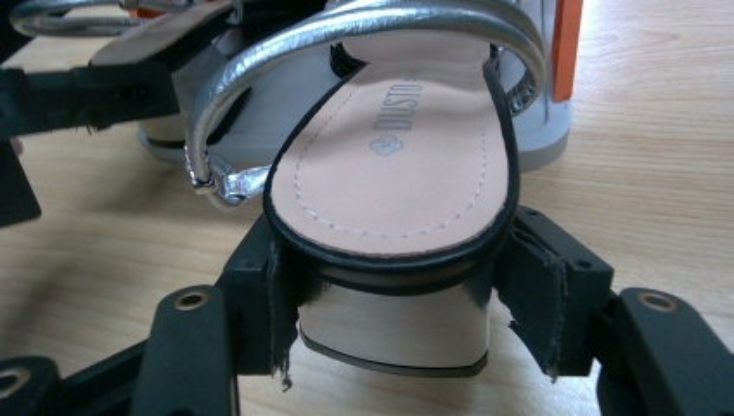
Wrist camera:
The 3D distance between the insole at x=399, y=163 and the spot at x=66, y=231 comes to 21.4 centimeters.
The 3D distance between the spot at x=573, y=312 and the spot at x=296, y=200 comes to 5.8 centimeters.
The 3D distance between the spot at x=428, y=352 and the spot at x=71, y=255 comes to 20.3 centimeters.
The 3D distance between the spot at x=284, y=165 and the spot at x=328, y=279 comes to 3.2 centimeters.
